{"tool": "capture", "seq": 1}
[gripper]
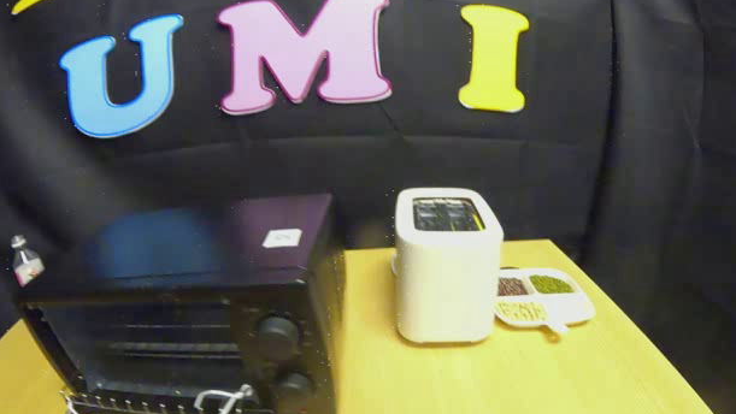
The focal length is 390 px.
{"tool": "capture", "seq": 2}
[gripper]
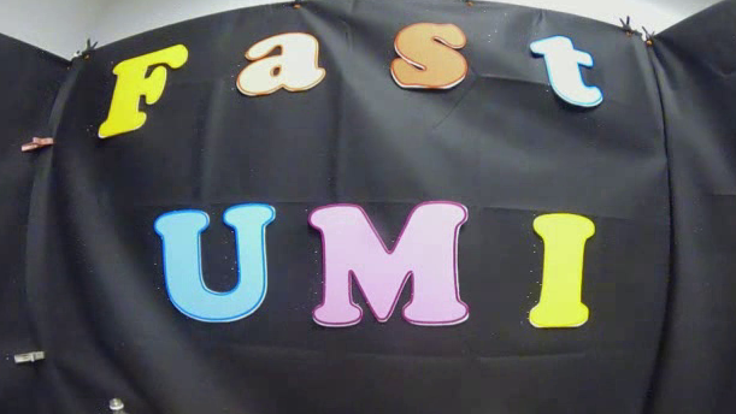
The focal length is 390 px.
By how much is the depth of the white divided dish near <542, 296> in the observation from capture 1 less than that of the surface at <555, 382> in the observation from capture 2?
34.7 cm.
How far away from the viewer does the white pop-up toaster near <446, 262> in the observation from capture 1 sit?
40.6 cm.
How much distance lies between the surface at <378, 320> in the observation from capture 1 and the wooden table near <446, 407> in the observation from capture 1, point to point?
17.9 cm.
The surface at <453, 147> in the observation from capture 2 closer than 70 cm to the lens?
No.
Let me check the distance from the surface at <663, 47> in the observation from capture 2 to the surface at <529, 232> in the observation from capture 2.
91.5 cm.
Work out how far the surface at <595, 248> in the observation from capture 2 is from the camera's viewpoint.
90.1 cm.
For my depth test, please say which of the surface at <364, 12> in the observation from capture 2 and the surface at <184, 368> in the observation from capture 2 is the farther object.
The surface at <364, 12> in the observation from capture 2.
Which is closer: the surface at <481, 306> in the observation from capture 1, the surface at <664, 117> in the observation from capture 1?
The surface at <481, 306> in the observation from capture 1.
